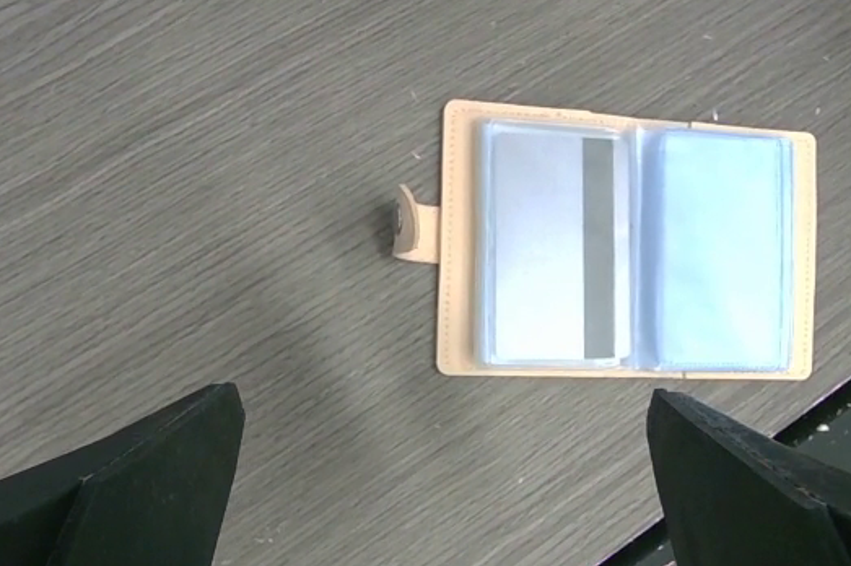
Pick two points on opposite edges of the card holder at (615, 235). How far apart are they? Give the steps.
Real size ≈ 10.3 cm
Edges: (602, 375), (606, 115)
Size in pixels = sqrt((606 - 602)^2 + (375 - 115)^2) = 260 px
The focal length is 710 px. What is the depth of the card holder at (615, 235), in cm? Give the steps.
Depth = focal length * real size / size in pixels = 710 * 10.3 / 260 = 28.1 cm
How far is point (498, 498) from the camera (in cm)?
27.0
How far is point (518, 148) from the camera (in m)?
0.27
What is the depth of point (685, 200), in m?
0.28
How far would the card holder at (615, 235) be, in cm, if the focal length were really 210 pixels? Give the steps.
Depth = focal length * real size / size in pixels = 210 * 10.3 / 260 = 8.3 cm
